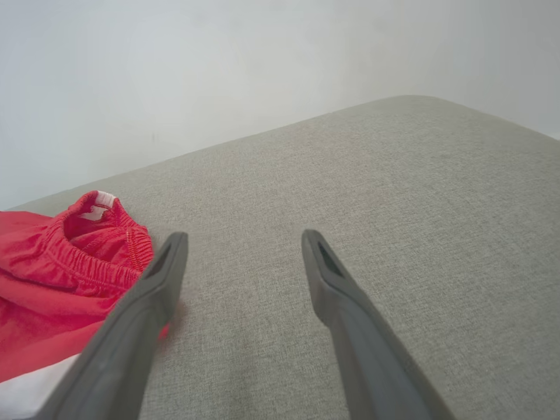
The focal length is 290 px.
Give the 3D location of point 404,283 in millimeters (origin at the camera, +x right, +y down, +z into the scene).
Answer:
(77, 46, 178)

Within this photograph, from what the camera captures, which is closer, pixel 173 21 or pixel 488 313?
pixel 488 313

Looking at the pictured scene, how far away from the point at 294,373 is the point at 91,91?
61.9cm

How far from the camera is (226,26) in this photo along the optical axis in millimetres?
523

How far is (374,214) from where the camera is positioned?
23.1cm

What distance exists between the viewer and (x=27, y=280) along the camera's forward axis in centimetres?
18.8

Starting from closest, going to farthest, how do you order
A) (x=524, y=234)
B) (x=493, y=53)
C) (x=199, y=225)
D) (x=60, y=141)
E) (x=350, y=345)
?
(x=350, y=345)
(x=524, y=234)
(x=199, y=225)
(x=60, y=141)
(x=493, y=53)

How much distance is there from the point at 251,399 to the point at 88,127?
24.48 inches

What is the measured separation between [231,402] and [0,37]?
2.297 ft

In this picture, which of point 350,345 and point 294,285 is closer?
point 350,345

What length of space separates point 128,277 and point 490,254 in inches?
9.28

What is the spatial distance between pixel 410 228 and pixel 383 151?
125 mm

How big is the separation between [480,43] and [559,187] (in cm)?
53.4

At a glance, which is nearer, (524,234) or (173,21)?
(524,234)

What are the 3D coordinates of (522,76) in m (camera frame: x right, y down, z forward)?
(0.527, -0.290, 0.655)

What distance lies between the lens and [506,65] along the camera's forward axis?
0.637m

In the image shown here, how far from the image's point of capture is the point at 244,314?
0.178 metres

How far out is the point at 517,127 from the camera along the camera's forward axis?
1.058 ft

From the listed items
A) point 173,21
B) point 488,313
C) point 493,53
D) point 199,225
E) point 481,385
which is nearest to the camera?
point 481,385

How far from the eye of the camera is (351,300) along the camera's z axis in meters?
0.078

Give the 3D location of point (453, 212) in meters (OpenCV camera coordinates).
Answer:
(0.129, 0.002, 0.219)

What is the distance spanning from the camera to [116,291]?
18.6 centimetres

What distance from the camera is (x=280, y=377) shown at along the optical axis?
147mm
